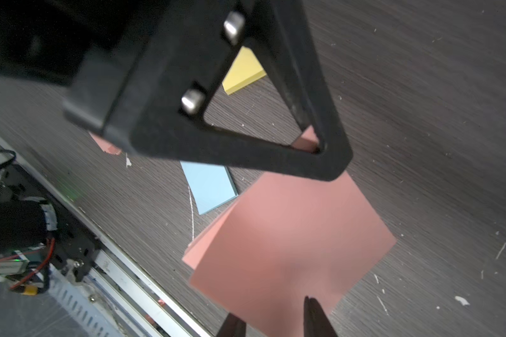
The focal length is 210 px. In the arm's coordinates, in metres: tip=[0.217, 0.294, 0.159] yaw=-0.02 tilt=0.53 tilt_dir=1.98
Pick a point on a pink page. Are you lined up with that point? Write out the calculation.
Pink page: pixel (301, 236)
Going straight down, the gripper lands at: (281, 305)
Gap right in the image ≈ 0.008 m
Gap up in the image ≈ 0.029 m
Image right, in the arm's axes = (cos(yaw), sin(yaw)) = (cos(-0.02), sin(-0.02)) = (1.000, -0.020)
Image up, in the arm's axes = (-sin(yaw), cos(yaw)) = (0.020, 1.000)
Move = gap right × image right + gap up × image up = 0.008 × (1.000, -0.020) + 0.029 × (0.020, 1.000) = (0.009, 0.029) m
New position = tip + move = (0.217, 0.294) + (0.009, 0.029) = (0.226, 0.323) m
Length of the move = √(0.009² + 0.029²) = 0.030 m
Lined up (within 0.02 m)? 0.030 ≥ 0.02, so no
